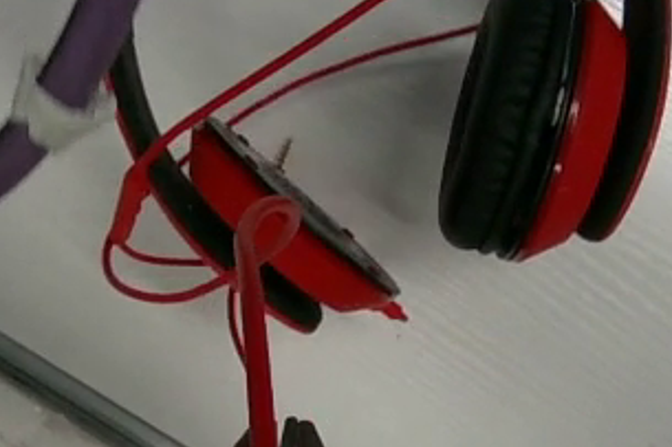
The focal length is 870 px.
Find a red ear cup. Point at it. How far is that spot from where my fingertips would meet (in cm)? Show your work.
Where the fingertips would meet: pixel (282, 439), depth ≈ 14.9 cm
Red ear cup: pixel (589, 131), depth ≈ 25.7 cm
Ahead = object depth − fingertip depth = 25.7 − 14.9 = 10.8 cm
Right of the fingertips ≈ 8.7 cm
Down from the fingertips ≈ -7.7 cm
Total distance = √(ahead² + right² + down²) = √(10.8² + 8.7² + (-7.7)²) = 15.9 cm
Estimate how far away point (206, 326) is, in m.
0.38
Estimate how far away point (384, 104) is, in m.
0.36
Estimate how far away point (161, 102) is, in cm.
36.4
